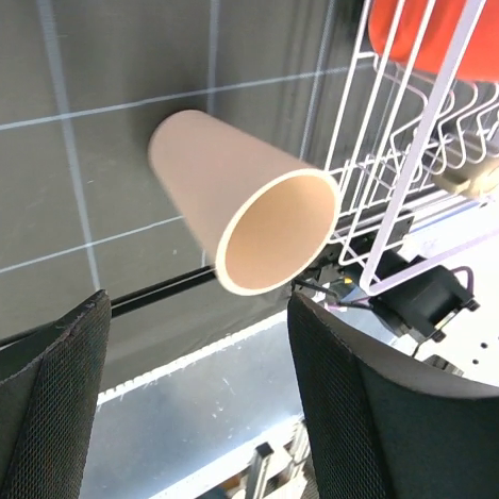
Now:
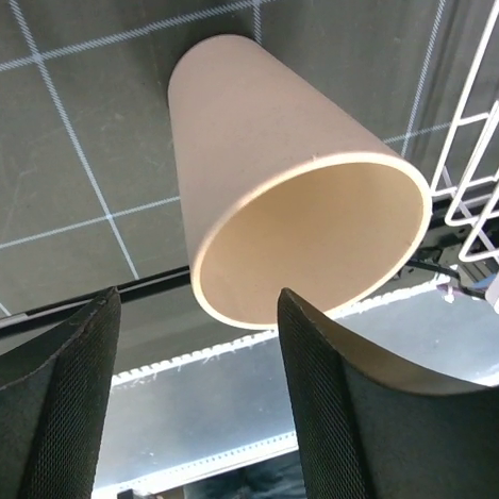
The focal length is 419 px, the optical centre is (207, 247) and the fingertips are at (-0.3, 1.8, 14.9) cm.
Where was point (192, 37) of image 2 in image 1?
[169, 110]
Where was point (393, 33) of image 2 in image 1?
[286, 116]
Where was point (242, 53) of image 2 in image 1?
[211, 121]
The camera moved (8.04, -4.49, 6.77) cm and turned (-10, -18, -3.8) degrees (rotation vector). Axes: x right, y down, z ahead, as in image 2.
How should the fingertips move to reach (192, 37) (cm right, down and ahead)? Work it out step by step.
In image 1: (169, 110)
Lens distortion: small
Without the rotation = (169, 110) rotated by (10, 18, 3.8) degrees = (318, 20)
Shift in x = 318 - 192 = 126 px
Pixels from centre = 318 - 207 = 111 px
Depth = (focal length × move right - pixels from centre × move ahead) / shift = (419 × 8.04 - 111 × 6.77) / 126 = (3368.76 - 751.47) / 126 = 2617.29 / 126 = 20.8 cm
Right of the camera = (x - centre x) × depth / focal length = (192 - 207) × 20.8 / 419 = -0.7 cm
Down from the camera = (y - centre y) × depth / focal length = (37 - 247) × 20.8 / 419 = -10.4 cm
Offset = (right, down, depth) - fingertips = (-0.7, -10.4, 20.8) - (-0.3, 1.8, 14.9) = (-0.4, -12.2, 5.9) cm
Between the fingers? no
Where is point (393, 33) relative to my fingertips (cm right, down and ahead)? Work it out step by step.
In image 1: (286, 116)
Lens distortion: small
Without the rotation = (286, 116) rotated by (10, 18, 3.8) degrees = (464, 18)
Shift in x = 464 - 393 = 71 px
Pixels from centre = 464 - 207 = 257 px
Depth = (focal length × move right - pixels from centre × move ahead) / shift = (419 × 8.04 - 257 × 6.77) / 71 = (3368.76 - 1739.89) / 71 = 1628.87 / 71 = 22.9 cm
Right of the camera ≈ 10.3 cm
Down from the camera ≈ -11.8 cm
Offset = (right, down, depth) - fingertips = (10.3, -11.8, 22.9) - (-0.3, 1.8, 14.9) = (10.6, -13.6, 8.0) cm
Between the fingers? no
